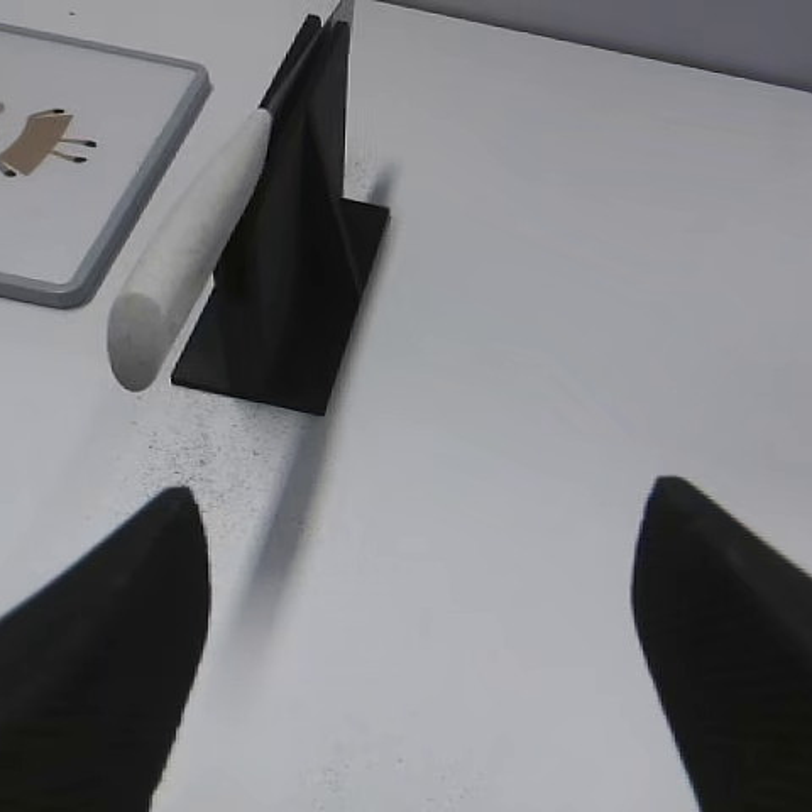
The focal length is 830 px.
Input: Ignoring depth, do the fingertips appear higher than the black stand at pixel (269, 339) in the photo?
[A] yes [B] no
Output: B
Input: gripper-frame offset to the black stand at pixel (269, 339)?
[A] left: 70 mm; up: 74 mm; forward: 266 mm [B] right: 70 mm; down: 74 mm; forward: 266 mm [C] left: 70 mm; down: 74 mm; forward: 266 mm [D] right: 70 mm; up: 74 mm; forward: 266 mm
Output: C
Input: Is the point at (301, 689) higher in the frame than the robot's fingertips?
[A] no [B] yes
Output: A
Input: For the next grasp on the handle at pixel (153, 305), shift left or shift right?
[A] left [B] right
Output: A
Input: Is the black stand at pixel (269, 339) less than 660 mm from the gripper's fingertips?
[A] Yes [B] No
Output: A
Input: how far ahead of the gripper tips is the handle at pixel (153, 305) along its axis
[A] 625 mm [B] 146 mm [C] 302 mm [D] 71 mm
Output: B
